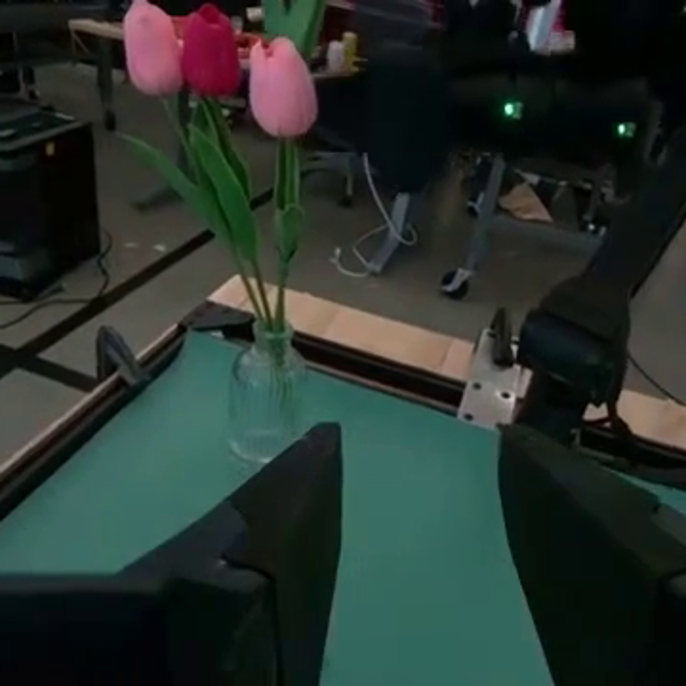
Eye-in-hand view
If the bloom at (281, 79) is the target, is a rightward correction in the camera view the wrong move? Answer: yes
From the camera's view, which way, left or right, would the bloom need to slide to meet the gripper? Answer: right
